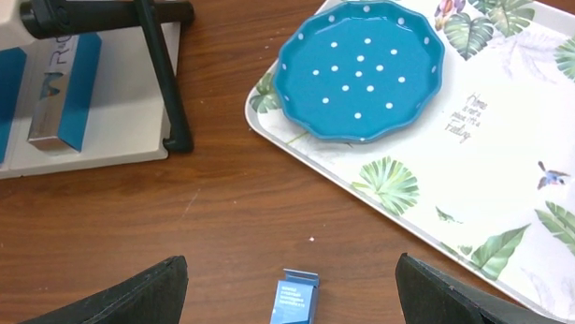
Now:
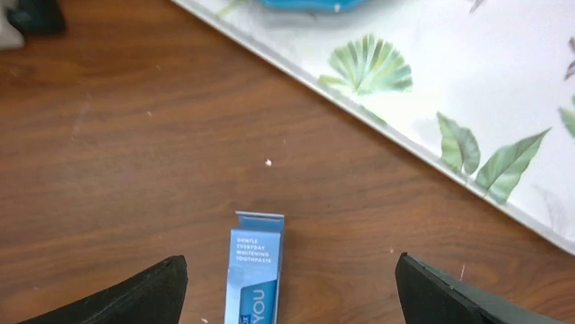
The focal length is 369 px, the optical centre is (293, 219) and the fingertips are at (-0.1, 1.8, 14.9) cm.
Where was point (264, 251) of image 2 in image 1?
[300, 298]
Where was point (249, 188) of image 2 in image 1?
[296, 256]
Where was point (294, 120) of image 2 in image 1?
[332, 210]
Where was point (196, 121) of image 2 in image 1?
[265, 208]
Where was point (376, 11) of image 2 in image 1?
[392, 142]
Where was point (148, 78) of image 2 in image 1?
[237, 180]
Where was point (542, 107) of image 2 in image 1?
[522, 208]
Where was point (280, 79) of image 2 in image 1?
[325, 183]
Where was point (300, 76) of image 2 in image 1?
[337, 181]
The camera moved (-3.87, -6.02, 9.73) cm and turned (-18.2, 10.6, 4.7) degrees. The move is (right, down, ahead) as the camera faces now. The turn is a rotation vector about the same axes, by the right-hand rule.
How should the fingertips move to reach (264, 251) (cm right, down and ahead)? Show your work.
In image 1: (300, 298)
Lens distortion: small
Corrected for the turn = (300, 298) rotated by (18.2, -10.6, -4.7) degrees = (233, 182)
Disparity in y = 182 - 251 = -69 px
Pixels from centre = 182 - 219 = -37 px
Depth = (focal length · move down - pixels from centre · move ahead) / disparity = (369 · (-6.02) - (-37) · 9.73) / (-69) = (-2221.38 - (-360.01)) / (-69) = -1861.37 / (-69) = 27.0 cm
Right of the camera = (x - centre x) · depth / focal length = (264 - 293) · 27.0 / 369 = -2.1 cm
Down from the camera = (y - centre y) · depth / focal length = (251 - 219) · 27.0 / 369 = 2.3 cm
Offset = (right, down, depth) - fingertips = (-2.1, 2.3, 27.0) - (-0.1, 1.8, 14.9) = (-2.0, 0.5, 12.1) cm
If I closed now, would that point be between the fingertips? no
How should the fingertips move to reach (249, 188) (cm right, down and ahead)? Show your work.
In image 1: (296, 256)
Lens distortion: small
Corrected for the turn = (296, 256) rotated by (18.2, -10.6, -4.7) degrees = (224, 139)
Disparity in y = 139 - 188 = -49 px
Pixels from centre = 139 - 219 = -80 px
Depth = (focal length · move down - pixels from centre · move ahead) / disparity = (369 · (-6.02) - (-80) · 9.73) / (-49) = (-2221.38 - (-778.4)) / (-49) = -1442.98 / (-49) = 29.4 cm
Right of the camera = (x - centre x) · depth / focal length = (249 - 293) · 29.4 / 369 = -3.5 cm
Down from the camera = (y - centre y) · depth / focal length = (188 - 219) · 29.4 / 369 = -2.5 cm
Offset = (right, down, depth) - fingertips = (-3.5, -2.5, 29.4) - (-0.1, 1.8, 14.9) = (-3.4, -4.3, 14.5) cm
If I closed now, would that point be between the fingertips? no
